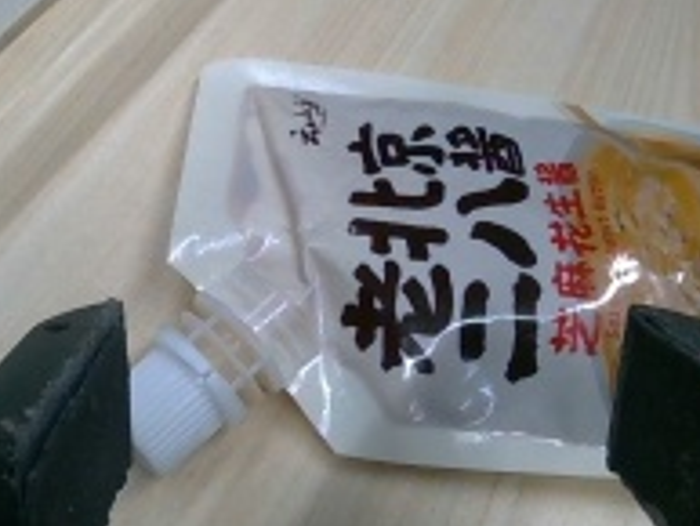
**Question:** please estimate depth for the surface at (498, 339)
(Unit: centimetres)
**Answer:** Around 14.4 cm.

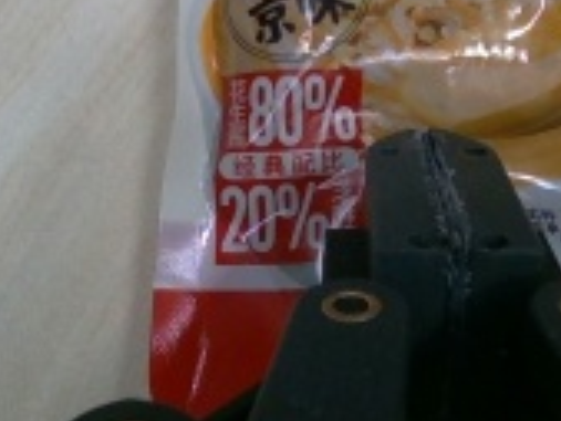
**Question:** please estimate depth for the surface at (257, 300)
(Unit: centimetres)
**Answer:** Around 10.7 cm.

